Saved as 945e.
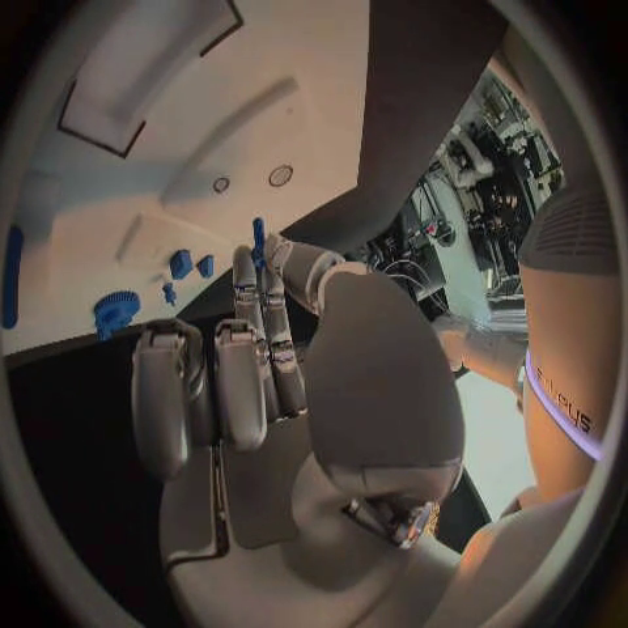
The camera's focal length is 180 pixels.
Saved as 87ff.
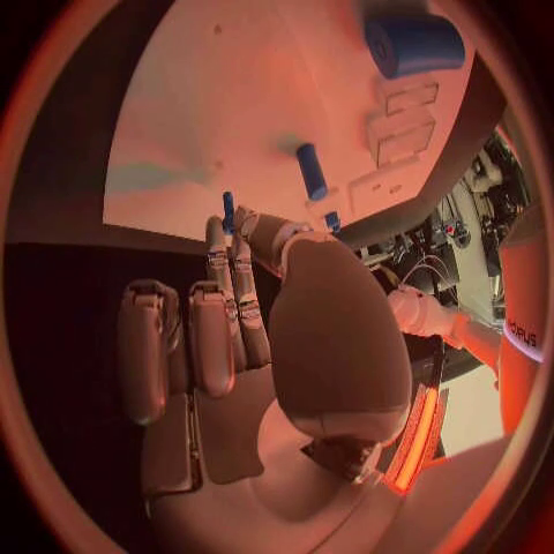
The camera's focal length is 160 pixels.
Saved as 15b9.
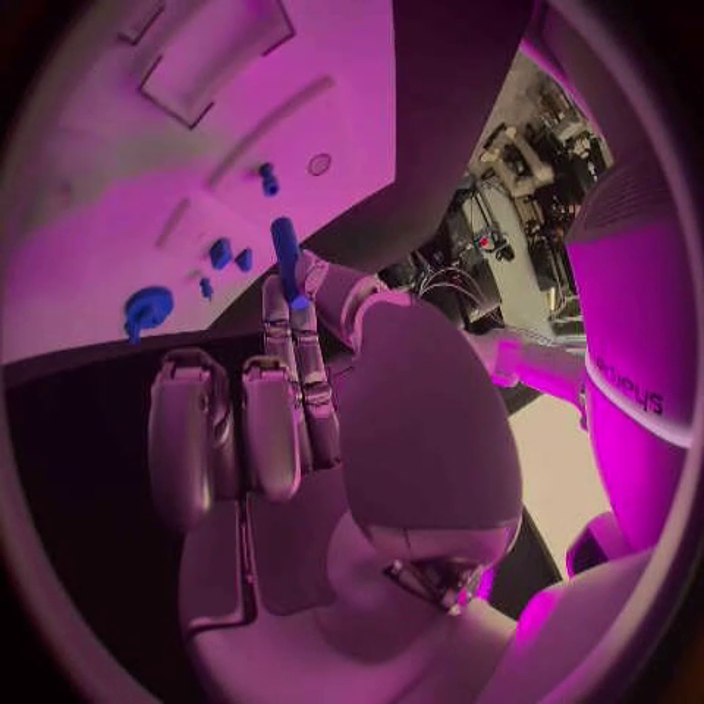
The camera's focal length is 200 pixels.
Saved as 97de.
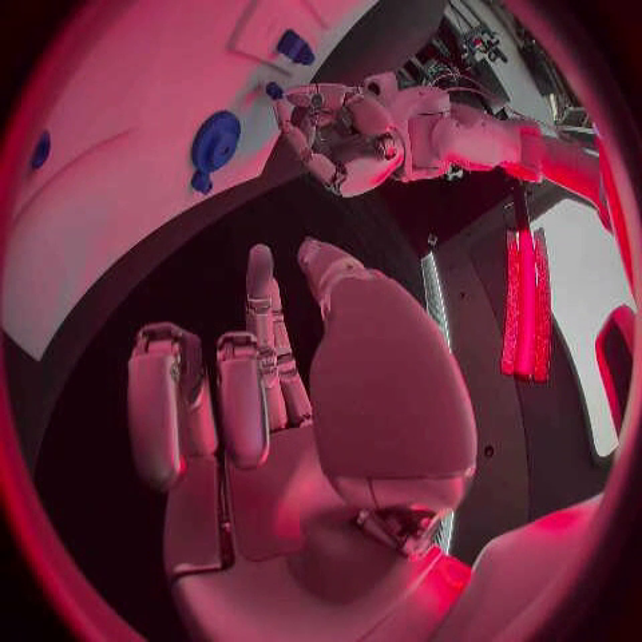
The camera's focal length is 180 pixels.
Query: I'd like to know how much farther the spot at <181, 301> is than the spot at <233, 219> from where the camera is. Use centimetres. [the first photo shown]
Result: 10.7 centimetres
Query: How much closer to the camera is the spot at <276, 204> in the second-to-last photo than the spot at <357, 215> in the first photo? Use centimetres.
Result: 15.9 centimetres
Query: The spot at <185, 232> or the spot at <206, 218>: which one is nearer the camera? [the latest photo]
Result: the spot at <185, 232>
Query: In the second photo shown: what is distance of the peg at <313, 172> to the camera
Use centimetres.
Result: 10.4 centimetres
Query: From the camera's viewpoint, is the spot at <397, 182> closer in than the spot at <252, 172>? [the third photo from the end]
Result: no
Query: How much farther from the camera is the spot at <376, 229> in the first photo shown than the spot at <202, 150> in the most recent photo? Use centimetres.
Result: 37.5 centimetres
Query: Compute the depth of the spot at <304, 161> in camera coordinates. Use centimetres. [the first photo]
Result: 13.3 centimetres
